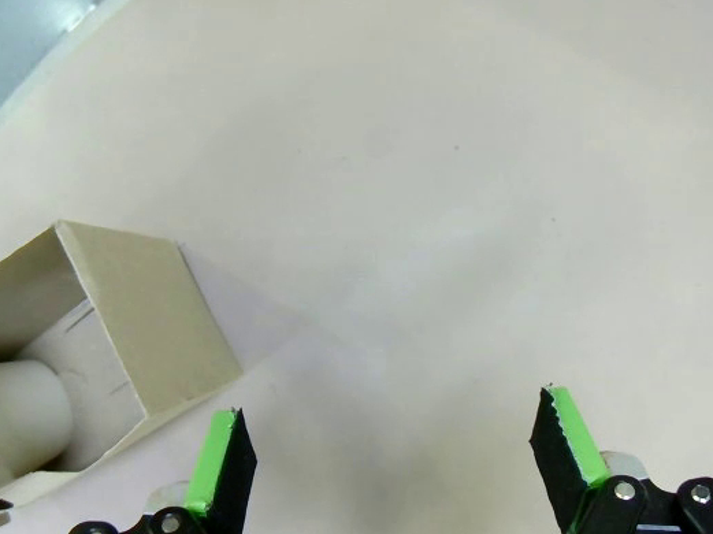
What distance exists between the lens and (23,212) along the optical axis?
11.07 inches

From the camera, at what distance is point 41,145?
0.931ft

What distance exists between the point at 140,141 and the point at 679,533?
0.996 ft

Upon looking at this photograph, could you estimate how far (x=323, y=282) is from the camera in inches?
9.62

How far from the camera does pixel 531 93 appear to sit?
0.238 metres

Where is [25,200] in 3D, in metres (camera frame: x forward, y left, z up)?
(0.282, 0.223, 0.047)

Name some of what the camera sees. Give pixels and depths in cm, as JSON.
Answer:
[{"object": "brown cardboard carrier", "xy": [160, 338], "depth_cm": 19.1}]

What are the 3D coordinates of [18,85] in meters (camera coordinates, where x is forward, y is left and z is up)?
(1.441, 1.238, 0.679)

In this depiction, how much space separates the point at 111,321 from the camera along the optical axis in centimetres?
16.6

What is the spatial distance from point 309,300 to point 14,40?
202.8 cm

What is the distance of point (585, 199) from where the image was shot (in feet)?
0.749

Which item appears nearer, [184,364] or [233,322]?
[184,364]

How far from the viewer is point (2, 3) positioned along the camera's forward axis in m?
1.534

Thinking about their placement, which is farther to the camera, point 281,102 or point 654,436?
point 281,102

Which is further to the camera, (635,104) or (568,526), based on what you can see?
(635,104)

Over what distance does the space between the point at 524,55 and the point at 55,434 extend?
0.338 metres

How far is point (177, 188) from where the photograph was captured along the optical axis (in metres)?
0.263

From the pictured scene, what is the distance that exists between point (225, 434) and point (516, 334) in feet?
0.505
